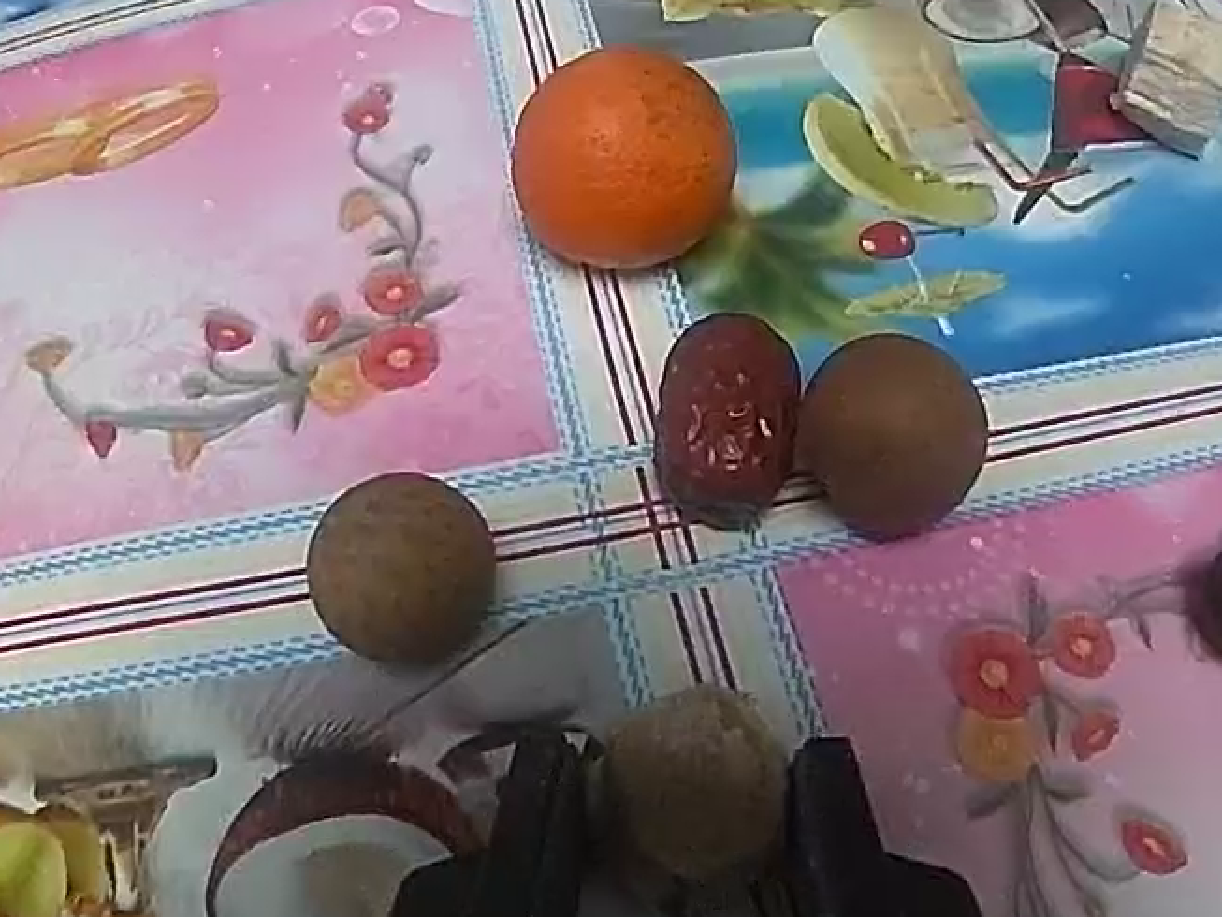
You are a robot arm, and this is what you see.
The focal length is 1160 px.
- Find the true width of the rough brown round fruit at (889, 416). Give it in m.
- Close to 0.023 m.
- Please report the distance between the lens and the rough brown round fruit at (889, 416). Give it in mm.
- 136 mm or so.
